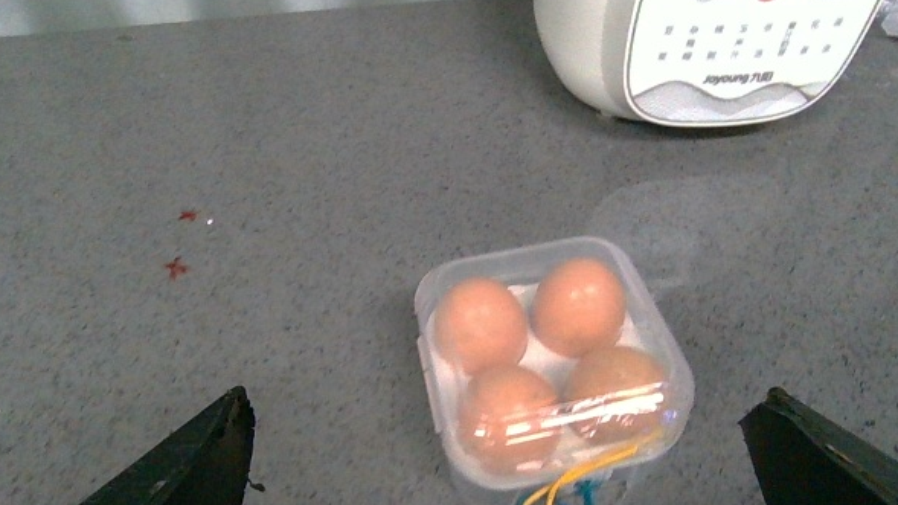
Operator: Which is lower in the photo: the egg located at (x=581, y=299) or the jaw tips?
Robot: The jaw tips are lower in the photo.
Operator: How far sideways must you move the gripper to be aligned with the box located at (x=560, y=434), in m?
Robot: Roughly 0.035 m to the right.
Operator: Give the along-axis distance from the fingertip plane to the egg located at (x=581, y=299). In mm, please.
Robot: The egg located at (x=581, y=299) is 145 mm ahead.
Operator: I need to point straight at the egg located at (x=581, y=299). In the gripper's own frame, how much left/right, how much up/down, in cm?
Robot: To center the egg located at (x=581, y=299) on the tool axis, the gripper moves 5.1 cm to the right and 6.8 cm down.
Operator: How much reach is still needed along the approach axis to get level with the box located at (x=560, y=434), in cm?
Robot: 8.9 cm forward.
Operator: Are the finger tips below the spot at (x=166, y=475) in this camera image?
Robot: No.
